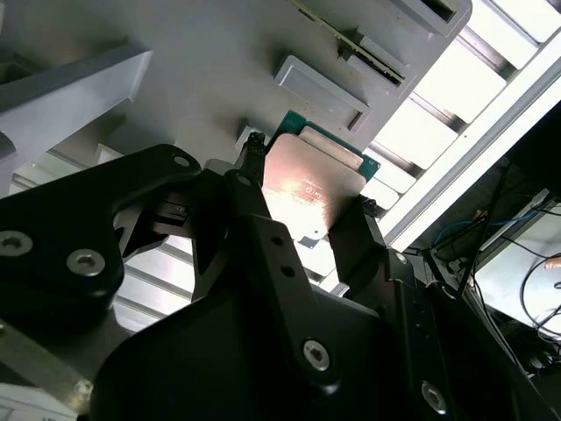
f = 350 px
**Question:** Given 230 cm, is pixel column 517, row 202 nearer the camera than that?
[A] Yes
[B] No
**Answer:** [A] Yes

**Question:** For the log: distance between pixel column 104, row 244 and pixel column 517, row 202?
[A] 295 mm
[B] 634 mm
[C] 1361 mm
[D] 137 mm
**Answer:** [C] 1361 mm

